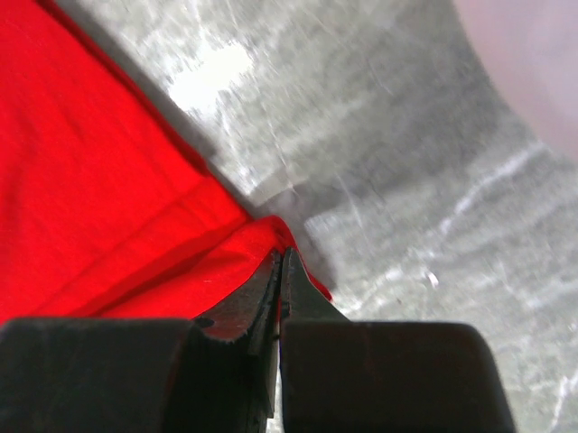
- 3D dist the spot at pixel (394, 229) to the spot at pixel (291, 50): 8.9 centimetres
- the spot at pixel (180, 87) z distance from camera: 14.1 centimetres
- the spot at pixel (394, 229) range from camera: 16.4 centimetres
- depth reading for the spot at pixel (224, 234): 17.2 centimetres
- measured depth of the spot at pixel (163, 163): 15.2 centimetres
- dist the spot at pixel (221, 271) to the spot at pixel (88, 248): 7.1 centimetres
